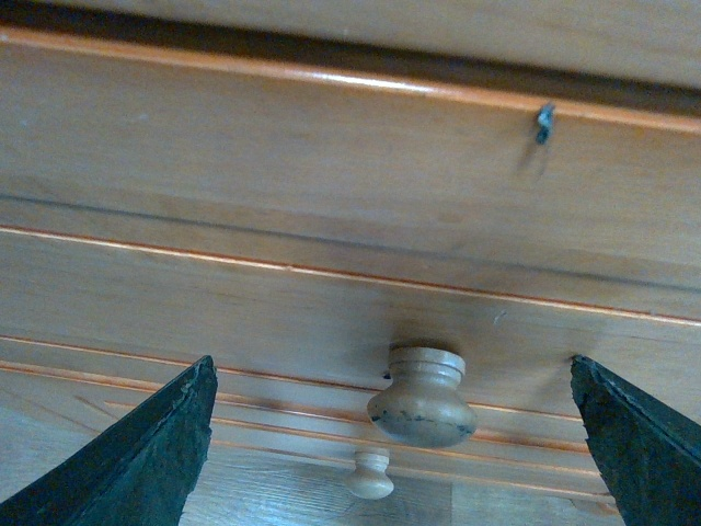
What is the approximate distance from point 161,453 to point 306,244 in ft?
0.146

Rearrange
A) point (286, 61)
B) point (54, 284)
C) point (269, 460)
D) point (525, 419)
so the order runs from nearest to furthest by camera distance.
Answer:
1. point (286, 61)
2. point (54, 284)
3. point (525, 419)
4. point (269, 460)

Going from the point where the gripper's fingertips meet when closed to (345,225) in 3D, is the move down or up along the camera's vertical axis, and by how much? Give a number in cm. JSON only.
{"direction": "up", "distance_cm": 2.9}

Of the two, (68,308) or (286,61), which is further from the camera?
(68,308)

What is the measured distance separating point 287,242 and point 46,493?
0.159 feet

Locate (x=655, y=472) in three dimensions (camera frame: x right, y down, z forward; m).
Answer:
(0.053, 0.036, 0.076)

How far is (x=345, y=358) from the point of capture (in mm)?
109

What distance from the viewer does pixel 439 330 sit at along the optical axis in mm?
90

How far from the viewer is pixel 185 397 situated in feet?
0.264

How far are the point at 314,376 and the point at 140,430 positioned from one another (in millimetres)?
57

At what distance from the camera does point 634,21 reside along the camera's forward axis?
0.128 ft

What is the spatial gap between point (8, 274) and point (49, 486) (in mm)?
49

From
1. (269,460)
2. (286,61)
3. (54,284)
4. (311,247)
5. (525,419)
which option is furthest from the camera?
(269,460)

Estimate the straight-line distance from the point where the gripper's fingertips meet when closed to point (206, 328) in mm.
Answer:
42

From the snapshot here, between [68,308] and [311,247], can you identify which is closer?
[311,247]

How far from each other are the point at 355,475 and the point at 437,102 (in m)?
0.214

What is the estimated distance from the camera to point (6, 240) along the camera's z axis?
0.253ft

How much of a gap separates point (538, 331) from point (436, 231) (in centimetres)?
3.8

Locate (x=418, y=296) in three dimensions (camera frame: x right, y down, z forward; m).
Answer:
(0.012, 0.005, 0.078)

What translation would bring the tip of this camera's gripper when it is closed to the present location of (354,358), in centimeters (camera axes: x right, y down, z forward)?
(-0.7, 0.0, 0.8)

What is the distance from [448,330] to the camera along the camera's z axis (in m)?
0.089

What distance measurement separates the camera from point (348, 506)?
373 millimetres

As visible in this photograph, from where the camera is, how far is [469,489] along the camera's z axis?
0.386m

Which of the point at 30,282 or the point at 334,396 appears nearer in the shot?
the point at 30,282

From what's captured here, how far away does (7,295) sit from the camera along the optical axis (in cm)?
9.9

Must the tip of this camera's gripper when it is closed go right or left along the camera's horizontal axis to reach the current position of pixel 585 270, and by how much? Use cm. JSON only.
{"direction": "right", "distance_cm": 2.8}

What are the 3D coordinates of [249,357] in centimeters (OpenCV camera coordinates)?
(-2.7, 2.4, 11.6)
